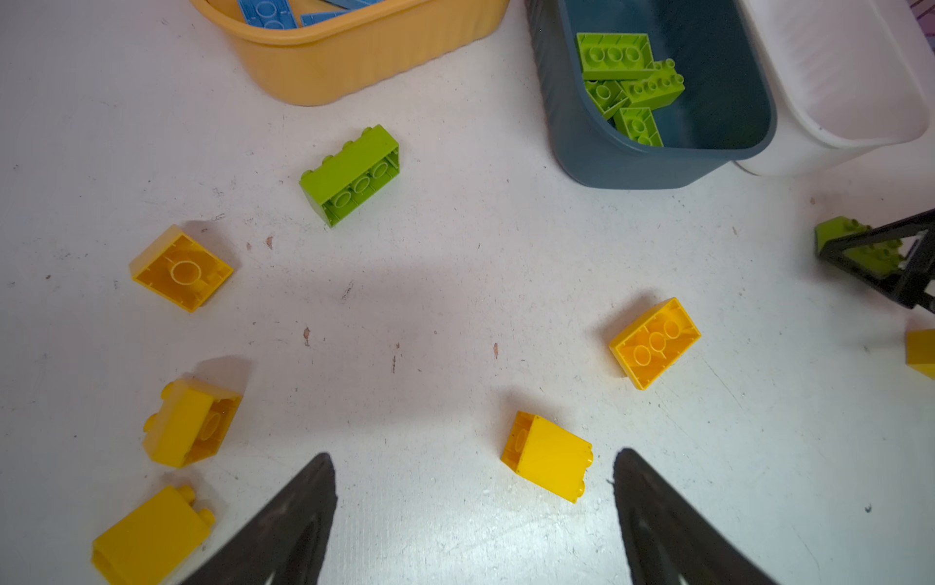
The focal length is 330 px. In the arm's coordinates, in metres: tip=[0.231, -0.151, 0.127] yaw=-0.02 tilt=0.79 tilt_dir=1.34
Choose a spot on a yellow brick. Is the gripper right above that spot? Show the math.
Yellow brick: pixel (549, 456)
Spot straight below the gripper: (427, 433)
Error right in the picture ≈ 0.066 m
Error up in the picture ≈ -0.010 m
Picture right, in the arm's axes = (cos(yaw), sin(yaw)) = (cos(-0.02), sin(-0.02)) = (1.000, -0.020)
Picture up, in the arm's axes = (-sin(yaw), cos(yaw)) = (0.020, 1.000)
Move = error right * picture right + error up * picture up = 0.066 * (1.000, -0.020) + (-0.010) * (0.020, 1.000) = (0.066, -0.011) m
Goal = tip + move = (0.231, -0.151) + (0.066, -0.011) = (0.297, -0.162) m
Distance to move = sqrt(0.066^2 + (-0.011)^2) = 0.067 m
Lined up (within 0.02 m)? 0.067 >= 0.02, so no
